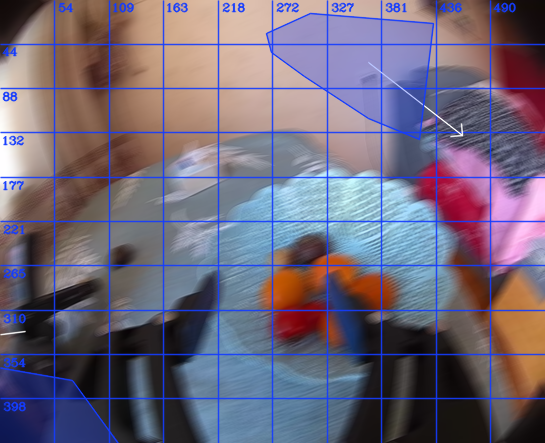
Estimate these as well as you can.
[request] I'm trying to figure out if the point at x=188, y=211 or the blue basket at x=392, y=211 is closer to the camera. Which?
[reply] blue basket at x=392, y=211
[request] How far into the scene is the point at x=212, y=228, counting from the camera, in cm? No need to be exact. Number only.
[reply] 30
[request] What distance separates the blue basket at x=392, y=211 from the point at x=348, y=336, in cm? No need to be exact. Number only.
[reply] 17
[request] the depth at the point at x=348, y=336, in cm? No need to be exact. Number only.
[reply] 7
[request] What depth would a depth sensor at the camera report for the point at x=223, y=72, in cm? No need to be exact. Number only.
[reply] 89
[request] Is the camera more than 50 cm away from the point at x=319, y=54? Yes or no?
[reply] Yes
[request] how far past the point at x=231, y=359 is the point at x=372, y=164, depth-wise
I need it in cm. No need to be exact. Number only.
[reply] 122
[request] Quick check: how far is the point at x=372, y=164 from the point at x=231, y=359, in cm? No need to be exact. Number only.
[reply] 155
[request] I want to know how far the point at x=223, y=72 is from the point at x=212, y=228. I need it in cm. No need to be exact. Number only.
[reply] 103
